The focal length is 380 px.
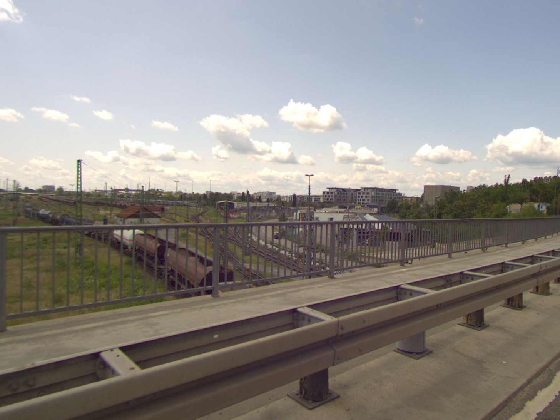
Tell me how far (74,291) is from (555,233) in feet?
131

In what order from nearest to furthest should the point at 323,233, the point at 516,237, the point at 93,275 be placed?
the point at 323,233 → the point at 516,237 → the point at 93,275

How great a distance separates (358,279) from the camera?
4764cm

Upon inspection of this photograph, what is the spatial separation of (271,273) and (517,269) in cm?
4782

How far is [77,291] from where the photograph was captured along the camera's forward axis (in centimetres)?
3731

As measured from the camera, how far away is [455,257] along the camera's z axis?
9898mm

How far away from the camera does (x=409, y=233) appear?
8363 millimetres

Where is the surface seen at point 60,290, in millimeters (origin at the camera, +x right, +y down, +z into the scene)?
(-22468, 7961, 40116)

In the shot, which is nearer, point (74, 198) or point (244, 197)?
point (74, 198)

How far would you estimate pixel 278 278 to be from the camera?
48170mm

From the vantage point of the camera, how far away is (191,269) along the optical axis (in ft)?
115

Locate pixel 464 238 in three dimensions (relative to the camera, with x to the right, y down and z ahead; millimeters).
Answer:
(5109, 762, 10370)

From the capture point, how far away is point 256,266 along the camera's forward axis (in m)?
57.3

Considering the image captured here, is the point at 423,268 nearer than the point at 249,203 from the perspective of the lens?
Yes

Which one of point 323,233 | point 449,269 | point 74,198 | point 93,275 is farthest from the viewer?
point 74,198

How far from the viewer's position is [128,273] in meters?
44.7

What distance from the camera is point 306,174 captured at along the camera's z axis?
41947 mm

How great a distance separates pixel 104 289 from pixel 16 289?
30.0ft

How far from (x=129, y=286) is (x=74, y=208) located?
19073 millimetres

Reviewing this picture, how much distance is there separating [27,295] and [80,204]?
16888 millimetres

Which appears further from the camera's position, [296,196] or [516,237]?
[296,196]

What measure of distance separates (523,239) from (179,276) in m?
33.5

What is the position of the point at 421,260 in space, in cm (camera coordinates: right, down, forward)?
(350, 119, 933)
